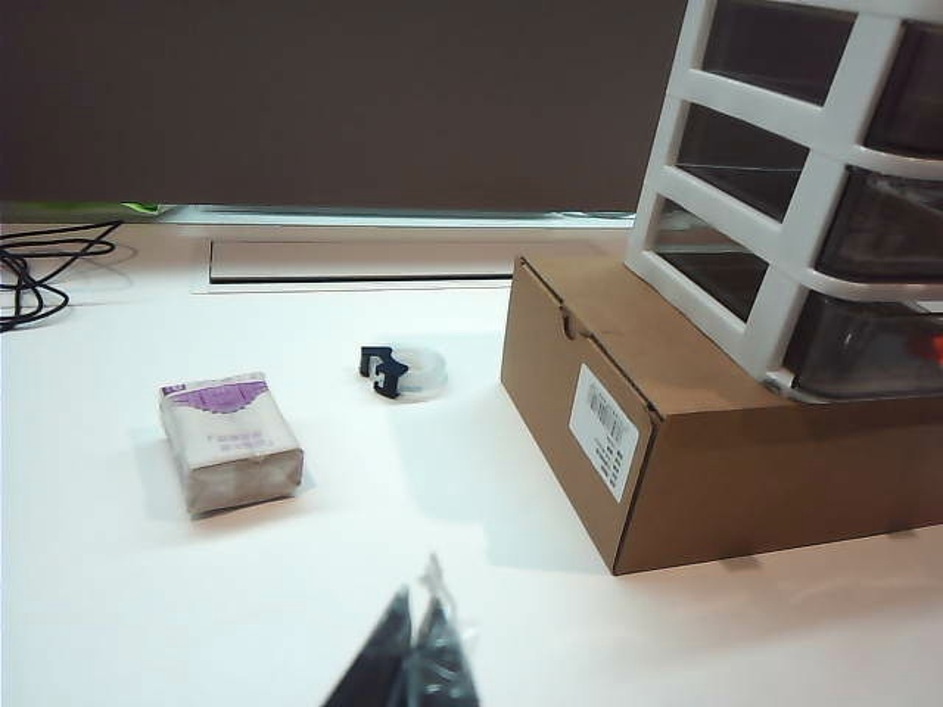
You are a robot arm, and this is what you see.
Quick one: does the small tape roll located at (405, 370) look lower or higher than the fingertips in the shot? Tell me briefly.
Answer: In the shot, the small tape roll located at (405, 370) appears higher than the fingertips.
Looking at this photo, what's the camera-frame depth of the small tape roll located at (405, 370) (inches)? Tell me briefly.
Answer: About 16.8 inches.
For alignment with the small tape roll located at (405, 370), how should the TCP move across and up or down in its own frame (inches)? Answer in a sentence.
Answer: Go 1.7 inches left and 5.3 inches down.
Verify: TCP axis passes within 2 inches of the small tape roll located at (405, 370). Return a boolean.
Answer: False
